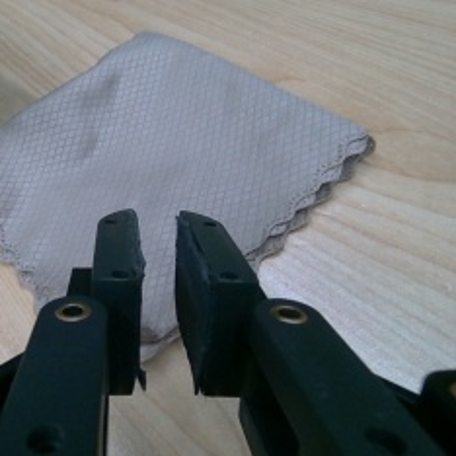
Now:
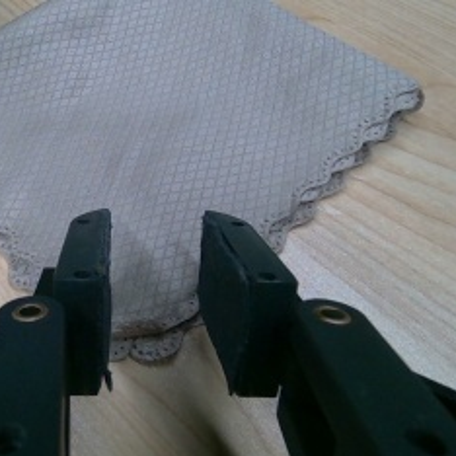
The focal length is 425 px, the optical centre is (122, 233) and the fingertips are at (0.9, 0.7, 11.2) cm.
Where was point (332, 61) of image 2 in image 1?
[294, 117]
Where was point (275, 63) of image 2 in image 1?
[249, 121]
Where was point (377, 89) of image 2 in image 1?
[332, 138]
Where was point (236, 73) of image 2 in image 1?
[218, 131]
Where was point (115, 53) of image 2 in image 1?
[120, 120]
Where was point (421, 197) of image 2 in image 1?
[376, 227]
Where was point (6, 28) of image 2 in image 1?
[34, 102]
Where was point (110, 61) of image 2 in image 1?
[115, 126]
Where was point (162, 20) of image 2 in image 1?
[157, 92]
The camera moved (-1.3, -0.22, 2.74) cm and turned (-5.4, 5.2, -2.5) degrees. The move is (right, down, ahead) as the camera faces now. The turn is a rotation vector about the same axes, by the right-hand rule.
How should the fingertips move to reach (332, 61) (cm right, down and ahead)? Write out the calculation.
In image 1: (294, 117)
Lens distortion: small
With the camera's turn undone = (294, 117) rotated by (5.4, -5.2, 2.5) degrees = (261, 84)
Shift in x = 261 - 332 = -71 px
Pixels from centre = 261 - 122 = 139 px
Depth = (focal length * move right - pixels from centre * move ahead) / shift = (425 * (-1.3) - 139 * 2.74) / (-71) = (-552.5 - 380.86) / (-71) = -933.36 / (-71) = 13.1 cm
Right of the camera = (x - centre x) * depth / focal length = (332 - 122) * 13.1 / 425 = 6.5 cm
Down from the camera = (y - centre y) * depth / focal length = (61 - 233) * 13.1 / 425 = -5.3 cm
From the fingertips = (right, down, depth) - fingertips = (6.5, -5.3, 13.1) - (0.9, 0.7, 11.2) = (5.6, -6.0, 1.9) cm
Would the fingertips close on that exact spot? no
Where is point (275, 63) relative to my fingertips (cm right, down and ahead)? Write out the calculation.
In image 1: (249, 121)
Lens distortion: small
With the camera's turn undone = (249, 121) rotated by (5.4, -5.2, 2.5) degrees = (217, 85)
Shift in x = 217 - 275 = -58 px
Pixels from centre = 217 - 122 = 95 px
Depth = (focal length * move right - pixels from centre * move ahead) / shift = (425 * (-1.3) - 95 * 2.74) / (-58) = (-552.5 - 260.3) / (-58) = -812.8 / (-58) = 14.0 cm
Right of the camera = (x - centre x) * depth / focal length = (275 - 122) * 14.0 / 425 = 5.0 cm
Down from the camera = (y - centre y) * depth / focal length = (63 - 233) * 14.0 / 425 = -5.6 cm
From the fingertips = (right, down, depth) - fingertips = (5.0, -5.6, 14.0) - (0.9, 0.7, 11.2) = (4.1, -6.3, 2.8) cm
Would the fingertips close on that exact spot? no
